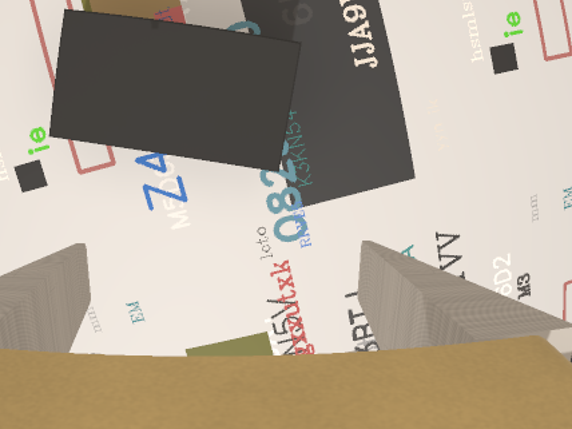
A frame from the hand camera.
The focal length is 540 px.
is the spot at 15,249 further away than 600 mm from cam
No
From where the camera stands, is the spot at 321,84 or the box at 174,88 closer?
The box at 174,88 is closer.
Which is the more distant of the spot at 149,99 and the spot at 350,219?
The spot at 350,219 lies farther out.
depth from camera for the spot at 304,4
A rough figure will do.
Estimated at 243 mm.
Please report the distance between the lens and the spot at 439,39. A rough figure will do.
It's about 254 mm away.
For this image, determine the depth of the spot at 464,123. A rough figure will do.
268 mm.
